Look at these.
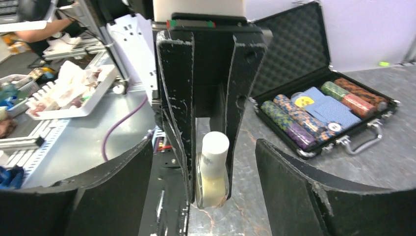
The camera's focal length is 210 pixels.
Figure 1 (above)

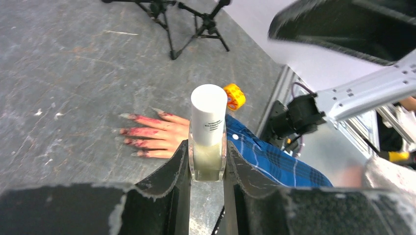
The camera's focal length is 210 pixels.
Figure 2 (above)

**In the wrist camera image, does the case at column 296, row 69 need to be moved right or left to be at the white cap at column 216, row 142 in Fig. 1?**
left

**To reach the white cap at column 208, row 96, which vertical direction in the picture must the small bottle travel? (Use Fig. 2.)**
up

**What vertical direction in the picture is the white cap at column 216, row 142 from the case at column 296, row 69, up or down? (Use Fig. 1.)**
down

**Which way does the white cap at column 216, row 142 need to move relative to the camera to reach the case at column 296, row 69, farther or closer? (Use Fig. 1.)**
farther

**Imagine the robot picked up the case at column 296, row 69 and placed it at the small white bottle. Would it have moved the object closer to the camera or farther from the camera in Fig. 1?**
closer

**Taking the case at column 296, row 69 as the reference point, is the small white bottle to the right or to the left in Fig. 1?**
left

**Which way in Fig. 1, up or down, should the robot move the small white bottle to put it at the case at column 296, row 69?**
up

